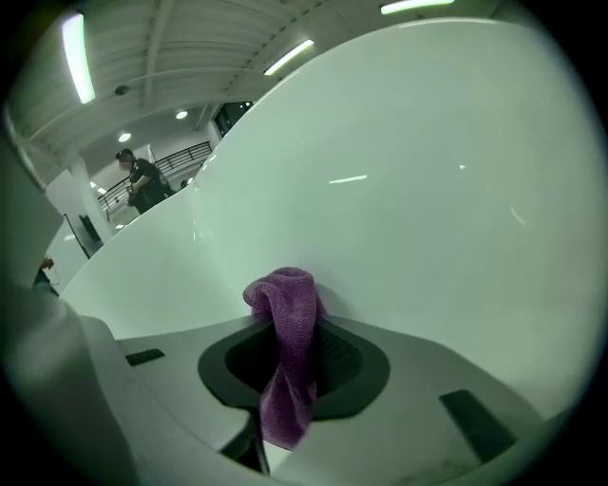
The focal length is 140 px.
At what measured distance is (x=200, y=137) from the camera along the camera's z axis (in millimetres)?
5702

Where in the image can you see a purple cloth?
(287, 375)

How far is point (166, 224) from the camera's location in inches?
8.48
